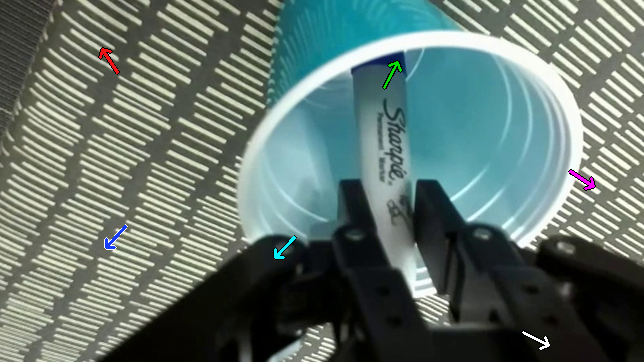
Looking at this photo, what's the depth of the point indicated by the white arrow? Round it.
I'd say 3 in.
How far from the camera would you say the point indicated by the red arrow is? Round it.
The depth is 9 in.
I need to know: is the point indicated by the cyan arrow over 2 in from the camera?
Yes
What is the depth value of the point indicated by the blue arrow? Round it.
About 12 in.
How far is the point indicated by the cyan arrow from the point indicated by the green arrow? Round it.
The distance is about 4 in.
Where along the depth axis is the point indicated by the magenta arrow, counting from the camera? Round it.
Approximately 12 in.
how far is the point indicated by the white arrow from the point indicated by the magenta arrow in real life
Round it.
roughly 10 in
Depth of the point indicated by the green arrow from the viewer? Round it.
7 in from the camera.
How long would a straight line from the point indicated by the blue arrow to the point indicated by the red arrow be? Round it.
They're about 5 in apart.
